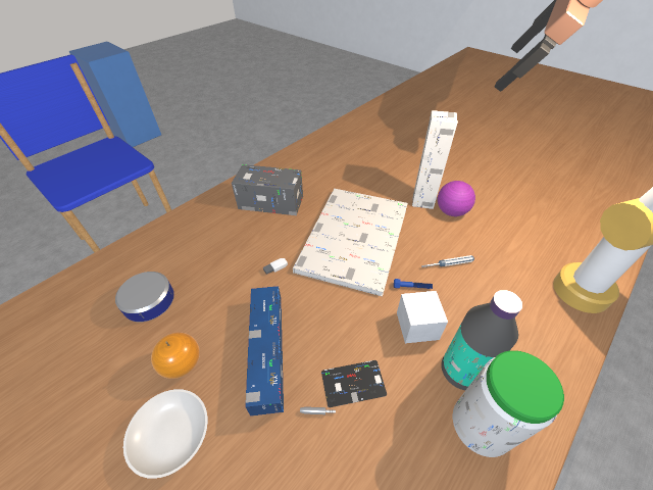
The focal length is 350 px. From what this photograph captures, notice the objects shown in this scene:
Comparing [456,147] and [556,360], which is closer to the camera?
[556,360]

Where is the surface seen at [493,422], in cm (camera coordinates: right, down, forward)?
(17.7, 18.8, 36.6)

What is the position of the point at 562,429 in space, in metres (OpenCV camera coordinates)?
(0.312, 0.244, 0.456)

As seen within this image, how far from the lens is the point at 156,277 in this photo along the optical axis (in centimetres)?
59.4

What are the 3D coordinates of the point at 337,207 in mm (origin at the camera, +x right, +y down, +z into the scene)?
(23, -80, 743)

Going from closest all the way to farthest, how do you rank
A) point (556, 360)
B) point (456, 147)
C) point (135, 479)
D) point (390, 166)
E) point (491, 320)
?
point (491, 320), point (135, 479), point (556, 360), point (390, 166), point (456, 147)

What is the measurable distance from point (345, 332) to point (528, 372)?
0.874 feet

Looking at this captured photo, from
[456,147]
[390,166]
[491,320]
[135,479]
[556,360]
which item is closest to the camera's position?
[491,320]

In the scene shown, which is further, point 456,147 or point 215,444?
point 456,147

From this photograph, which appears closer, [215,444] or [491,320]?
[491,320]

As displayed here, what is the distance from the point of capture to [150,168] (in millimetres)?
1617

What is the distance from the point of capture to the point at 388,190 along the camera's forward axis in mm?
802

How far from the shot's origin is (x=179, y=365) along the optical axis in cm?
47.5

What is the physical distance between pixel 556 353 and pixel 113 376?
2.193 feet

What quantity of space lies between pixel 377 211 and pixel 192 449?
522 mm

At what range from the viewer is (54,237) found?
1.949 meters

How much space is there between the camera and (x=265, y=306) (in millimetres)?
546

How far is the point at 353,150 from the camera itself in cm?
91.9

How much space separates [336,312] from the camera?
58.1 cm

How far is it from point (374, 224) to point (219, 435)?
455mm

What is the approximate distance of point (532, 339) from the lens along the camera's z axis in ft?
1.785

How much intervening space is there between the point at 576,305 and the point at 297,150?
0.700 metres

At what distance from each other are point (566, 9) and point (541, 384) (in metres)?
0.508
